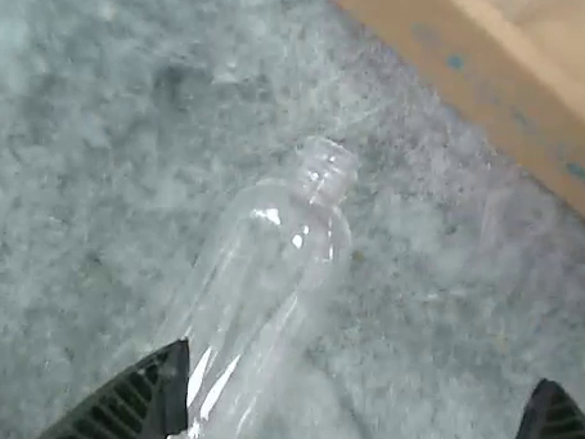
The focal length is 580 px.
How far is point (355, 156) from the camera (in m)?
0.193
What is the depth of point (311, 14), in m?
0.190
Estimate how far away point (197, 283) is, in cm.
19.7
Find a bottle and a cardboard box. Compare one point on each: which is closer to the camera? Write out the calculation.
Bottle: pixel (274, 259), depth: about 19.6 cm
Cardboard box: pixel (553, 85), depth: about 14.7 cm
Comparison: 14.7 < 19.6
Answer: cardboard box
